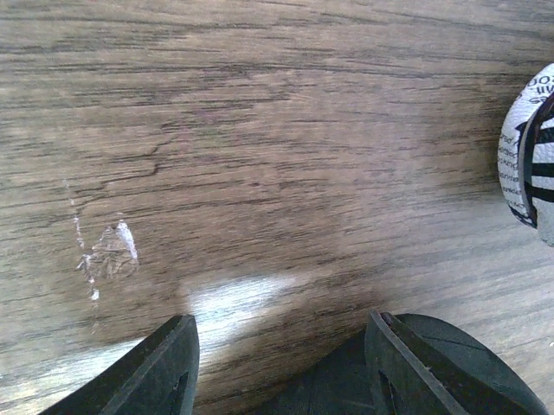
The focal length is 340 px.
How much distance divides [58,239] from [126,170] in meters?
0.024

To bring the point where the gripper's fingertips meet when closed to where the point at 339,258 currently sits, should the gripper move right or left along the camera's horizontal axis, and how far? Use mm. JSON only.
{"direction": "right", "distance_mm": 19}

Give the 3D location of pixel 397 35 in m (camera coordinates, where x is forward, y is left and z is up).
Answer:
(0.094, -0.033, 0.049)

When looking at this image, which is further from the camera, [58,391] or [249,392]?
[249,392]

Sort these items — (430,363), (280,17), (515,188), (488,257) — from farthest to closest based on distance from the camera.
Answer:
(488,257), (515,188), (280,17), (430,363)

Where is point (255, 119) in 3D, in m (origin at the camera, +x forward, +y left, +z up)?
(0.089, 0.006, 0.024)

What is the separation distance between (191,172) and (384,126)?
0.191 feet

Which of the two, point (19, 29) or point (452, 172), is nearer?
point (19, 29)

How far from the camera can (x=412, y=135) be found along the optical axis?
10.6 cm

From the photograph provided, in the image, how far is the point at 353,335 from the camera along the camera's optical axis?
0.127m

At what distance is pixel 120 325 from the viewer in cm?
9.5

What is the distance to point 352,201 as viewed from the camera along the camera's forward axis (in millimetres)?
107

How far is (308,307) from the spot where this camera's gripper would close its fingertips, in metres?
0.022

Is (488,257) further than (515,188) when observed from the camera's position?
Yes

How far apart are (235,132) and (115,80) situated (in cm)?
3.0

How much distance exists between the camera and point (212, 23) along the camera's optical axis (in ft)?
0.257

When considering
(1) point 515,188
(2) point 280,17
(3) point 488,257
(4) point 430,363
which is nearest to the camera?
(4) point 430,363

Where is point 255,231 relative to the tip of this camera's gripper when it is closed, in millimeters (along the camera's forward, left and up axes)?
(4, 8, 29)

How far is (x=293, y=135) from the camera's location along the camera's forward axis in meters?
0.094

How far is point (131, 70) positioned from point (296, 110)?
0.136ft

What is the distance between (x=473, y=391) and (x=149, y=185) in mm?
80

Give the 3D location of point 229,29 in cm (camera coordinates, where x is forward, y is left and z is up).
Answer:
(8.0, 1.2, 4.3)

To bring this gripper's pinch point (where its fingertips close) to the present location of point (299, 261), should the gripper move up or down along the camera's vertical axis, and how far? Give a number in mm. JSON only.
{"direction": "up", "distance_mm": 18}

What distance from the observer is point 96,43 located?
0.072m

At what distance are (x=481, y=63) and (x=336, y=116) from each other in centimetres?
5.3

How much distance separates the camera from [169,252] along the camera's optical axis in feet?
0.305

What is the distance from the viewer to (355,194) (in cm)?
10.6
